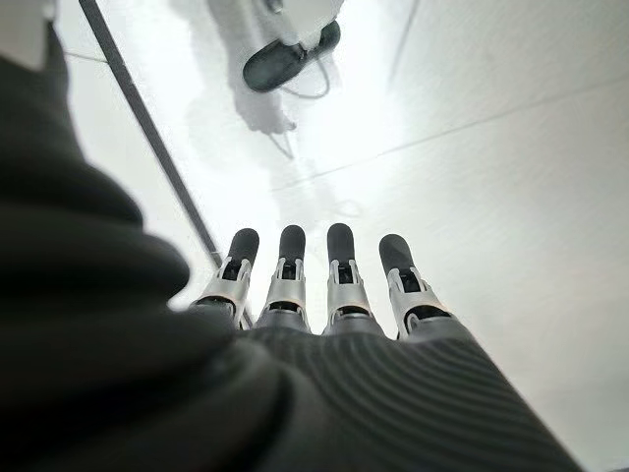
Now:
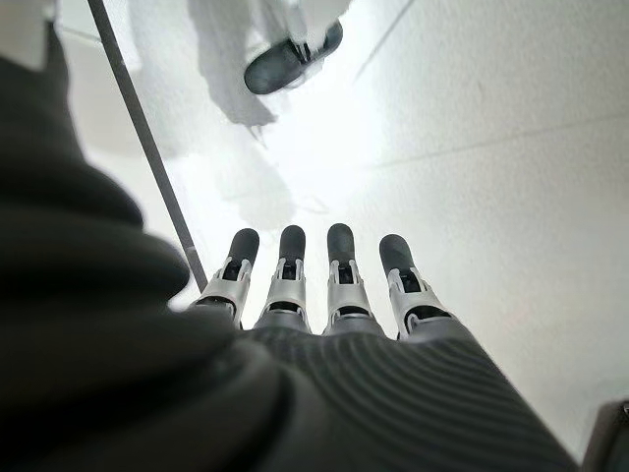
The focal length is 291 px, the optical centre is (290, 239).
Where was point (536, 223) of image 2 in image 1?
[568, 195]
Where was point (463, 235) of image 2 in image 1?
[488, 215]
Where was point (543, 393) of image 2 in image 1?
[595, 382]
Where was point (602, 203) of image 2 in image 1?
out of view
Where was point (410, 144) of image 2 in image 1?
[419, 124]
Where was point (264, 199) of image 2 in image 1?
[277, 196]
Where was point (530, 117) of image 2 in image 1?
[547, 82]
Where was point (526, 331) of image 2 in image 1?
[570, 315]
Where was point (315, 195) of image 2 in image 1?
[327, 187]
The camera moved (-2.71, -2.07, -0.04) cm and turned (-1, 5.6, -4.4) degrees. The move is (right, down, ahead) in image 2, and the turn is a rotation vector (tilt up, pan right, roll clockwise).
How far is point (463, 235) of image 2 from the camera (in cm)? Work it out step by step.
Match in image 1: (488, 215)
Lens distortion: small
Without the rotation = (488, 215) rotated by (1, -5.6, 4.4) degrees = (450, 225)
Parallax in x = 450 - 463 = -13 px
Pixels from centre = 450 - 290 = 160 px
Depth = (focal length * move right - pixels from centre * move ahead) / parallax = (291 * (-2.71) - 160 * (-0.04)) / (-13) = (-788.61 - (-6.4)) / (-13) = -782.21 / (-13) = 60.2 cm
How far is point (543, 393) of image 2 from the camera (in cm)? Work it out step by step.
Match in image 1: (595, 382)
Lens distortion: too large to triangulate
Depth ~ 77.8 cm
